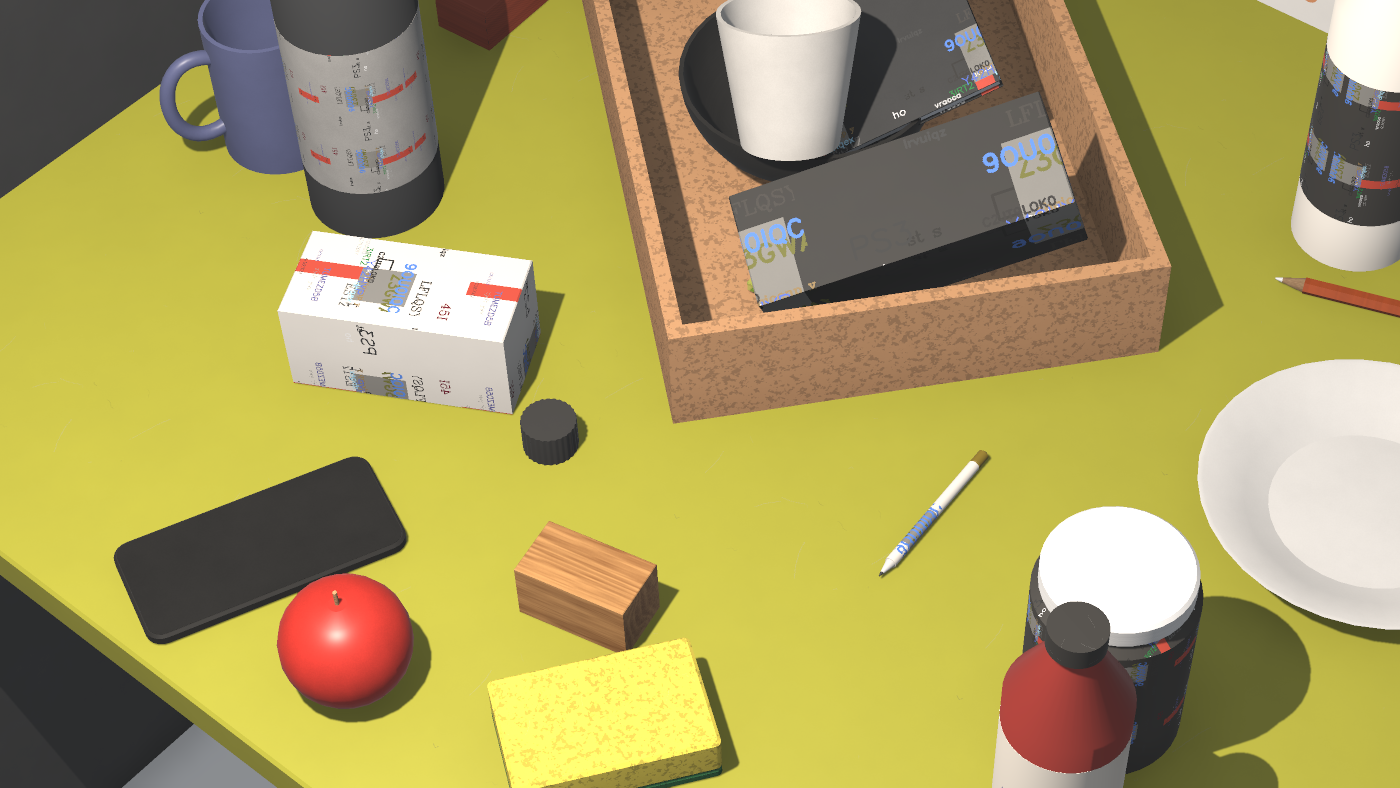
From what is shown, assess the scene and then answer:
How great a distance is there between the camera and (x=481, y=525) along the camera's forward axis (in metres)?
1.50

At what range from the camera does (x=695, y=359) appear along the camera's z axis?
1512mm

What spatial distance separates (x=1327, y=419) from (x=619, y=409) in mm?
420

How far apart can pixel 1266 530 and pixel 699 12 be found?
1.863 ft

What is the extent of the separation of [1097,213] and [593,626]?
1.452 ft

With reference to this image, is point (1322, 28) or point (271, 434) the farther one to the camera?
point (1322, 28)

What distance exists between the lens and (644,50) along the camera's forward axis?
177.0 centimetres

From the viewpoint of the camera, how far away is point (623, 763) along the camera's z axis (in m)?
1.36

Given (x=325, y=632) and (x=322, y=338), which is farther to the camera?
(x=322, y=338)

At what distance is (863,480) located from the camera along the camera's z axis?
1519mm

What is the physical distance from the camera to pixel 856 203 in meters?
1.53

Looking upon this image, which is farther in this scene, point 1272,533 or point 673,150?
point 673,150

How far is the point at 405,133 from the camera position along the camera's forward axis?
161.0 centimetres

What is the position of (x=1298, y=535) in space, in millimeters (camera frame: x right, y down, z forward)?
(342, 81, 1477)

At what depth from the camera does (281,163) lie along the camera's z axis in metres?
1.70

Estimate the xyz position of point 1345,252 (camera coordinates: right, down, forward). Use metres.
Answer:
(0.401, -0.088, 1.607)

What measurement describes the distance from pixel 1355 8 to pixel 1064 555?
399 mm
